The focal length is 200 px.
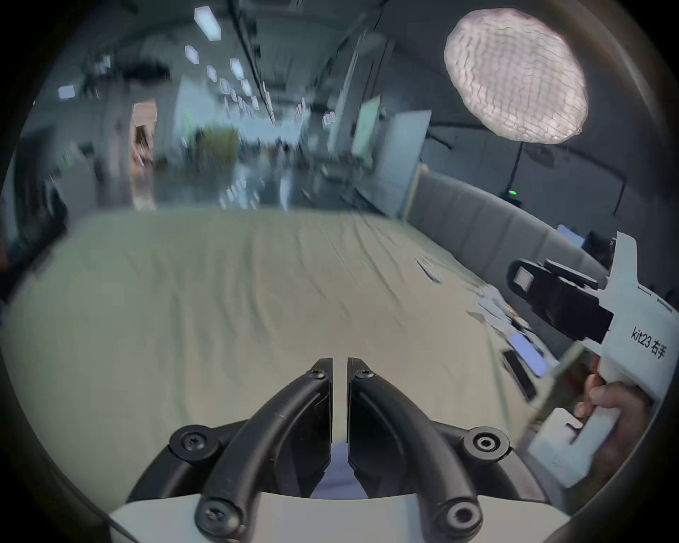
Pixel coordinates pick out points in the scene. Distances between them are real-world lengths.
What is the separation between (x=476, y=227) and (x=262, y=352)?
0.92m

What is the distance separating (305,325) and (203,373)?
20.6 centimetres

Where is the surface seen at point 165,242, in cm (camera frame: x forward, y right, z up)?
(48.6, -56.0, 9.7)

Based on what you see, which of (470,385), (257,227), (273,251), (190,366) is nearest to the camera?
(190,366)

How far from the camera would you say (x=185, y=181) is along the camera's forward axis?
3.23m

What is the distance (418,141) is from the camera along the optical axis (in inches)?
90.04

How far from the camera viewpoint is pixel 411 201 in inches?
45.18

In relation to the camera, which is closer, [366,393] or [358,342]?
[366,393]

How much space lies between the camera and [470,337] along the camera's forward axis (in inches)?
17.14

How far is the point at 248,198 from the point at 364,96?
4.67 m

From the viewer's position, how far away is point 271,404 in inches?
2.42

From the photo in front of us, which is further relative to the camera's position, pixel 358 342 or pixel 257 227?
pixel 257 227

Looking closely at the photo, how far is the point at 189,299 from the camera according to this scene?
34.4 centimetres

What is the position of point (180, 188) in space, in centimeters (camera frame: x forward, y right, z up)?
(275.9, -293.7, 154.7)

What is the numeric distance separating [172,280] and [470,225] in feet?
3.59

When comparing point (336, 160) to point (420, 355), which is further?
point (336, 160)

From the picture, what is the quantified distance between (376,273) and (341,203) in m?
3.06

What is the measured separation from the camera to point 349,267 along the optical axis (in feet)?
1.97

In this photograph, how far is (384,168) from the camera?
10.437ft

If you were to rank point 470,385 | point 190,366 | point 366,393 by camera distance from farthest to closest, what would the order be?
point 470,385 → point 190,366 → point 366,393

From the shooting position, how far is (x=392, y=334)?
16.03 inches

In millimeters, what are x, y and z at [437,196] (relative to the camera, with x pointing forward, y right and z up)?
(950, 521, 406)

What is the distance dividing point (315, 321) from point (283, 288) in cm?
11.8
